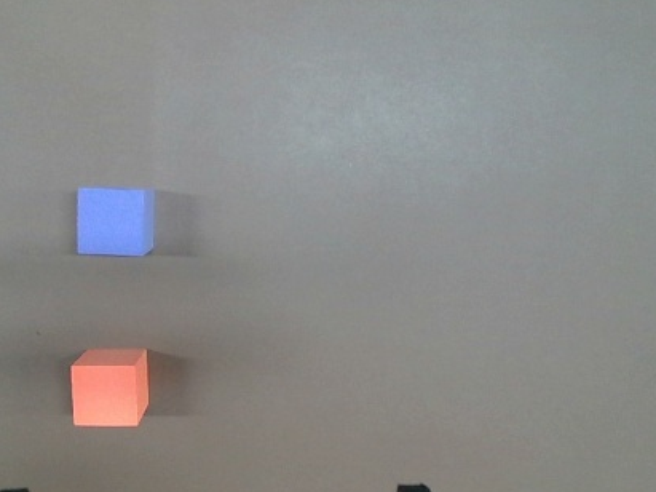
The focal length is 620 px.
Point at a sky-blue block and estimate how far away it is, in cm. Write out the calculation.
Location: (115, 218)
Edge pixels: (115, 189), (115, 254)
Size in the image = 254 - 189 = 65 px
Physical size: about 5.9 cm
Distance = focal length * physical size / size in the image = 620 * 5.9 / 65 = 56.3 cm
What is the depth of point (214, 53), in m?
0.59
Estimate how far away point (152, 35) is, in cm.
59.1
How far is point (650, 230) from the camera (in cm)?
61.3
